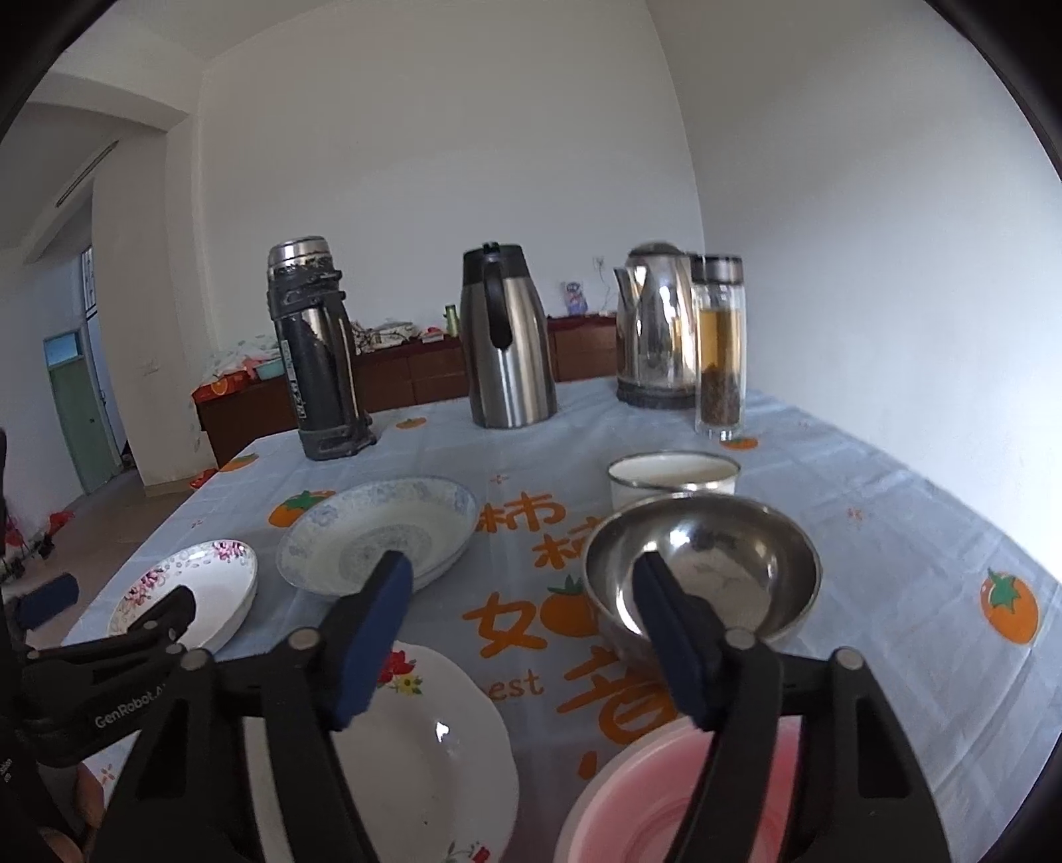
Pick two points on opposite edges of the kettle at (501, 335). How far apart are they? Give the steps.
Real size: about 12.2 cm
Opposite edges: (462, 341), (546, 329)
Size in the image = sqrt((546 - 462)^2 + (341 - 329)^2) = 85 px
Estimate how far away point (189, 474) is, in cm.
268.8
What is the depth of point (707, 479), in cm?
29.9
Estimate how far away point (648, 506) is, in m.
0.241
